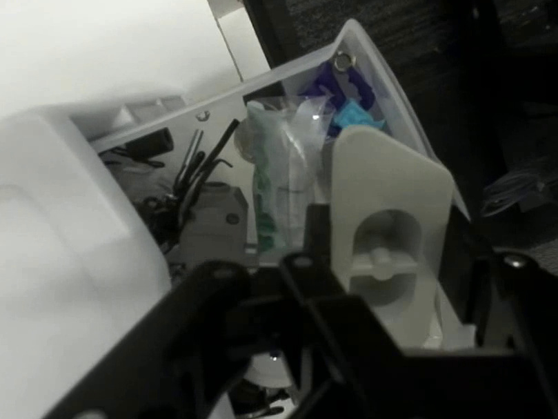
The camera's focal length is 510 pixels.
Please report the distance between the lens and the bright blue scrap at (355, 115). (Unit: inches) Roughly 7.8 inches
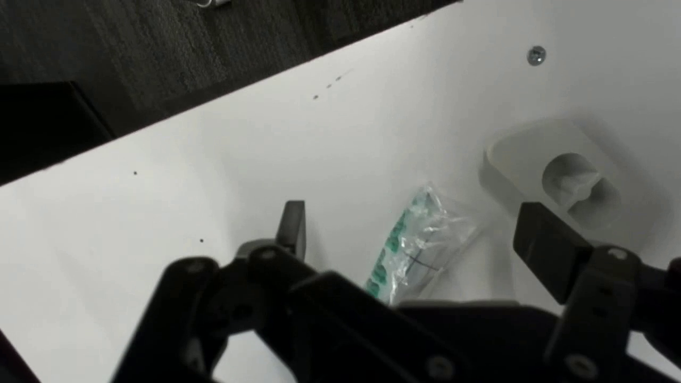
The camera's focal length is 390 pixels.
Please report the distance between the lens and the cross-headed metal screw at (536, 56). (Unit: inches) Roughly 6.5 inches
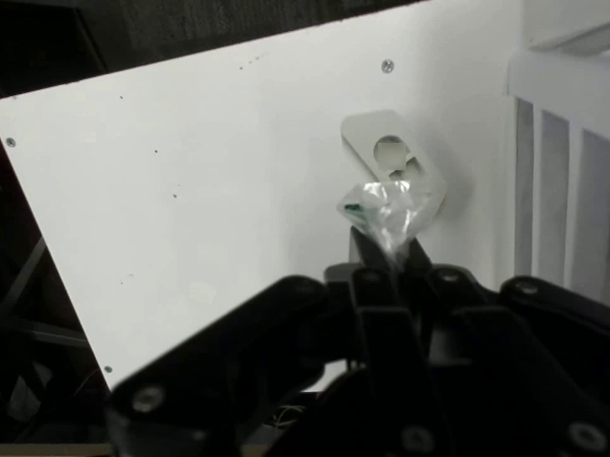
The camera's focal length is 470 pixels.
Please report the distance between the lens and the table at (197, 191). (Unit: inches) Roughly 14.0 inches
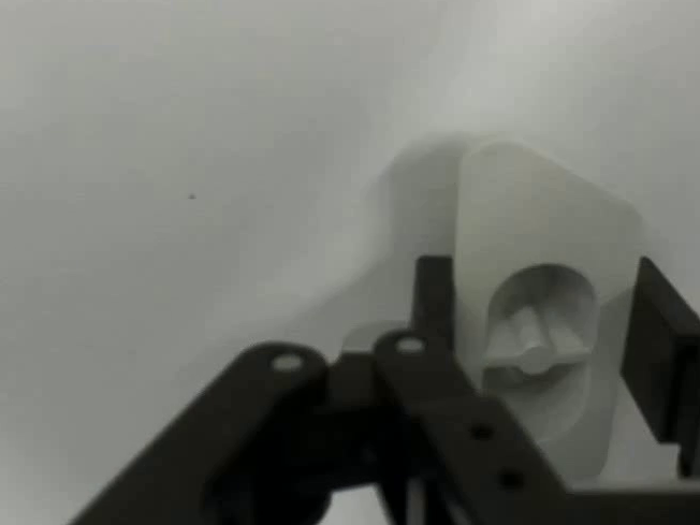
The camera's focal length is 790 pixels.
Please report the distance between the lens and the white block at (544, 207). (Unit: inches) Roughly 5.8 inches
